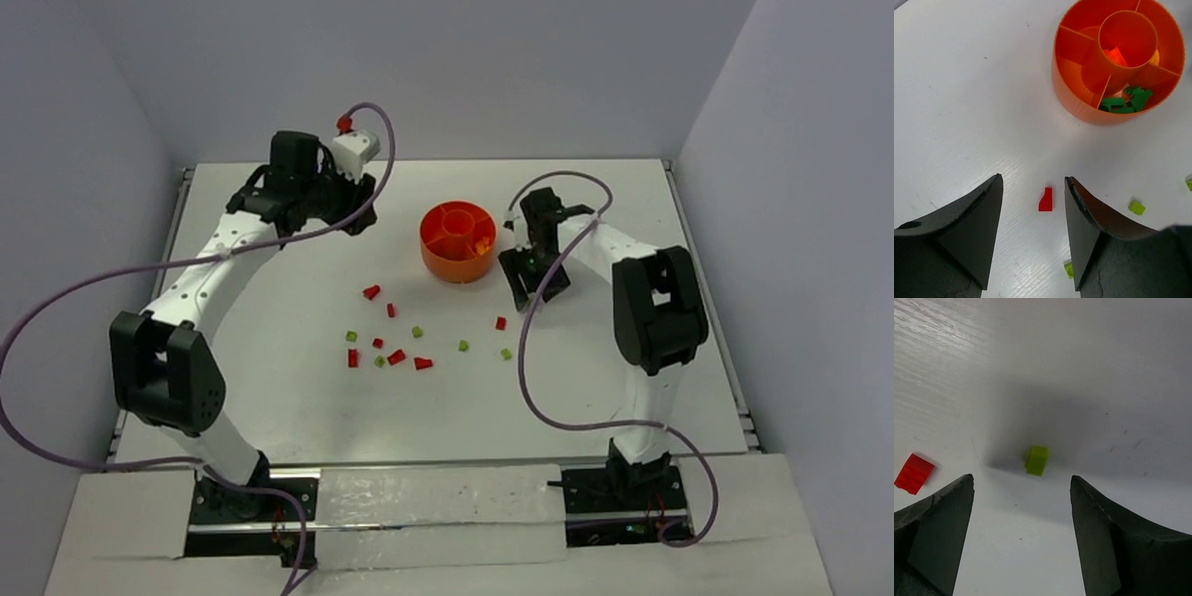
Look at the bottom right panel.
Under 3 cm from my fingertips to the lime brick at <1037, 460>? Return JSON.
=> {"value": true}
